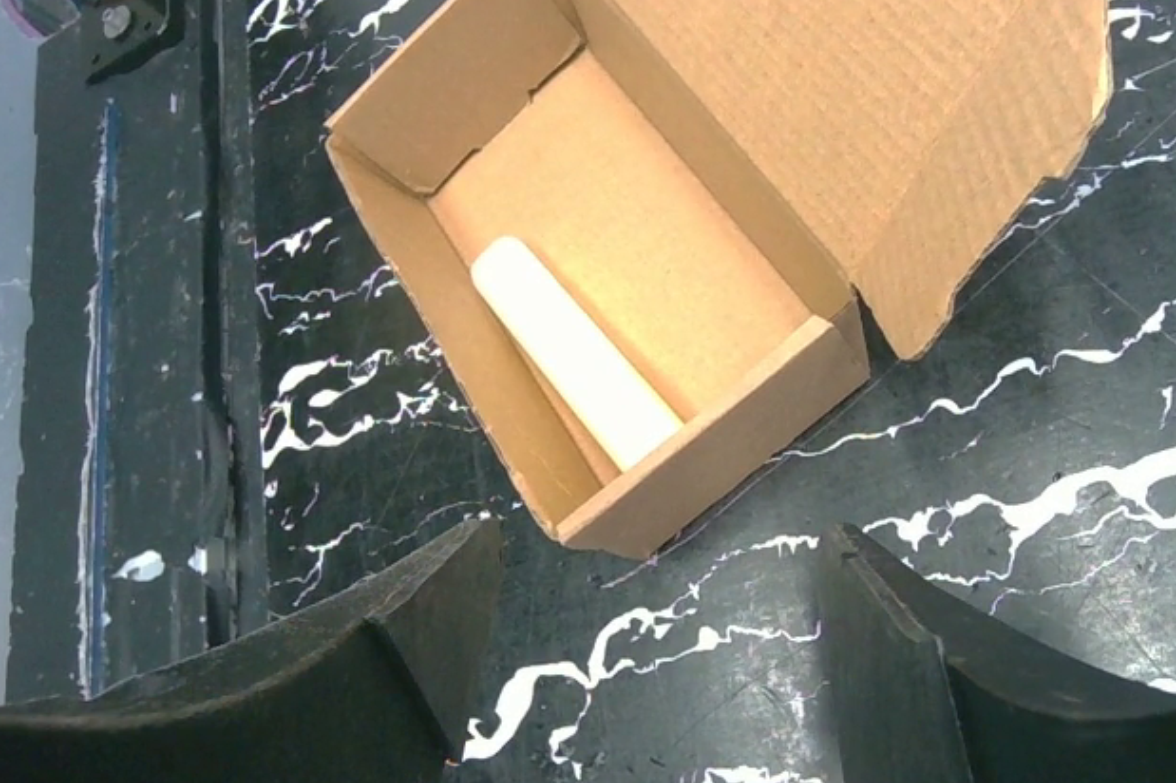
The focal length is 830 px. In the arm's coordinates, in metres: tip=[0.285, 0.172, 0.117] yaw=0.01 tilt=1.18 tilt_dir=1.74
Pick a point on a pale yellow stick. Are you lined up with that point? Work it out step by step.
Pale yellow stick: at (618, 405)
Where the gripper would land, going straight down: (792, 592)
Gap right in the image: about -0.048 m
Gap up in the image: about 0.058 m
Image right, in the arm's axes = (cos(yaw), sin(yaw)) = (cos(0.01), sin(0.01)) = (1.000, 0.010)
Image up, in the arm's axes = (-sin(yaw), cos(yaw)) = (-0.010, 1.000)
Move = gap right * image right + gap up * image up = -0.048 * (1.000, 0.010) + 0.058 * (-0.010, 1.000) = (-0.049, 0.058) m
New position = tip + move = (0.285, 0.172) + (-0.049, 0.058) = (0.236, 0.230) m
Length of the move = sqrt((-0.049)^2 + 0.058^2) = 0.076 m
Lined up (within 0.02 m)? 0.076 >= 0.02, so no
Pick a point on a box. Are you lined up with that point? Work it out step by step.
Box: at (757, 149)
Where the gripper would land, going straight down: (792, 592)
Gap right in the image: about 0.011 m, ignoring height (the point only appears left of the landing spot because of the viewpoint)
Gap up in the image: about 0.108 m
Image right, in the arm's axes = (cos(yaw), sin(yaw)) = (cos(0.01), sin(0.01)) = (1.000, 0.010)
Image up, in the arm's axes = (-sin(yaw), cos(yaw)) = (-0.010, 1.000)
Move = gap right * image right + gap up * image up = 0.011 * (1.000, 0.010) + 0.108 * (-0.010, 1.000) = (0.010, 0.108) m
New position = tip + move = (0.285, 0.172) + (0.010, 0.108) = (0.295, 0.280) m
Length of the move = sqrt(0.010^2 + 0.108^2) = 0.108 m
Lined up (within 0.02 m)? 0.108 >= 0.02, so no
